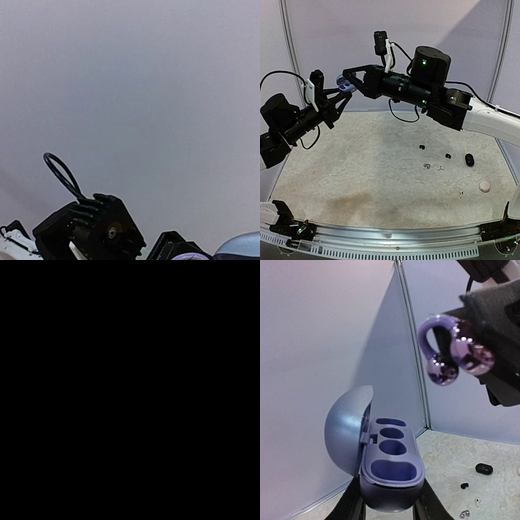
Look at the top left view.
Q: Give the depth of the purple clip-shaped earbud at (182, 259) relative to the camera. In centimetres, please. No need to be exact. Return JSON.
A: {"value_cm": 9}
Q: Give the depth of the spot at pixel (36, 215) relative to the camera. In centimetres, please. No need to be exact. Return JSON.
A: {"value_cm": 58}
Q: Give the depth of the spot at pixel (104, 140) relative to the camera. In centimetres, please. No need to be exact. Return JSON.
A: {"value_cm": 57}
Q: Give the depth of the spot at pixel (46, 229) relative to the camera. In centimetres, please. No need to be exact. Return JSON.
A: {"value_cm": 23}
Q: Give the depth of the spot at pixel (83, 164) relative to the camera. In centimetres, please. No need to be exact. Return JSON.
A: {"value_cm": 57}
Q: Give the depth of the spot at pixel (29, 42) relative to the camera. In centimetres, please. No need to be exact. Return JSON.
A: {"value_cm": 53}
